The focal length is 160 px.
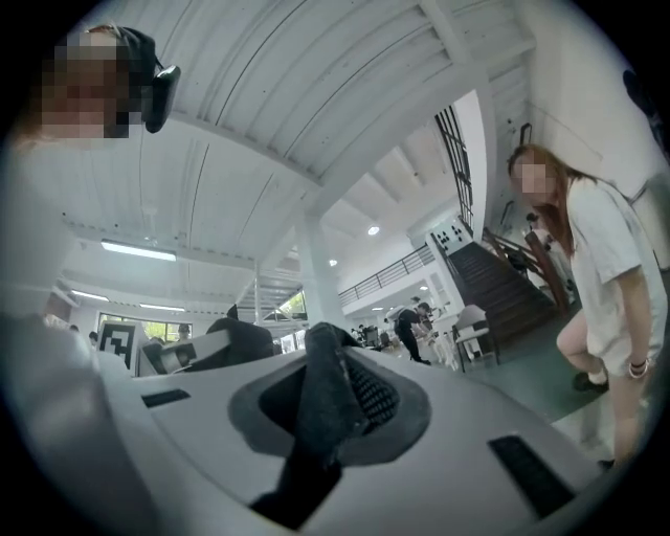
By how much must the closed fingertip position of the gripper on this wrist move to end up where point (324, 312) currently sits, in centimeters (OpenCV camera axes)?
(-10.3, 30.8, 118.0)

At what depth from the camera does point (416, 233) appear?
7.785m

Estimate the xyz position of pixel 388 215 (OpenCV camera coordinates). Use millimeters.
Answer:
(2835, -2967, 8180)

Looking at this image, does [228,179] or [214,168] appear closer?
[214,168]

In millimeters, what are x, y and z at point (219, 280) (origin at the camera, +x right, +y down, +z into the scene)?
(-2616, 241, 3033)

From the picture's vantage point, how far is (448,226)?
680.4 cm

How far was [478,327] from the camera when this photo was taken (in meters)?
1.860

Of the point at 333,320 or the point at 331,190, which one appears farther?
the point at 331,190

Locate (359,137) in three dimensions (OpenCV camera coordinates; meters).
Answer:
(0.234, -1.374, 1.361)

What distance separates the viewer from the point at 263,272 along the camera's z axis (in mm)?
2793

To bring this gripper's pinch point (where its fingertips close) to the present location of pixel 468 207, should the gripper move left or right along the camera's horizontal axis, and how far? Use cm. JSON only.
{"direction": "right", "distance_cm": 443.7}

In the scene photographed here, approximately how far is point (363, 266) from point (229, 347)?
8765 millimetres

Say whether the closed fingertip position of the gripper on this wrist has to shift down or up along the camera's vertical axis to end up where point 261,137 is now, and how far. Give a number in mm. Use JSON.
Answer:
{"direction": "up", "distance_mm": 1291}

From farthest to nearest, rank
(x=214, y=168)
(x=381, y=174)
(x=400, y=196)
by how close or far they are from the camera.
(x=400, y=196) → (x=381, y=174) → (x=214, y=168)

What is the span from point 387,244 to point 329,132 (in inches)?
293.86

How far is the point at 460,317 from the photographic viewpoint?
200.6cm

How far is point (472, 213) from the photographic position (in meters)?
4.131

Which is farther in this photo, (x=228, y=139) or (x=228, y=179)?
(x=228, y=179)

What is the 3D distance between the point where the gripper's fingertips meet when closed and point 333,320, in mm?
1263

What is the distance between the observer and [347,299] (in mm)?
8921

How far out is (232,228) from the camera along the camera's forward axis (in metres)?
2.003

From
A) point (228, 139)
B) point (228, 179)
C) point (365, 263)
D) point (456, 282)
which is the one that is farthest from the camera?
point (365, 263)

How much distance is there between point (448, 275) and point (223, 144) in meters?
3.371

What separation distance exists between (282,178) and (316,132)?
0.628 m

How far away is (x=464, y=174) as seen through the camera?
9.990 feet

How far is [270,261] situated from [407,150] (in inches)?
258.89

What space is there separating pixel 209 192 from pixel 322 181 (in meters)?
1.325
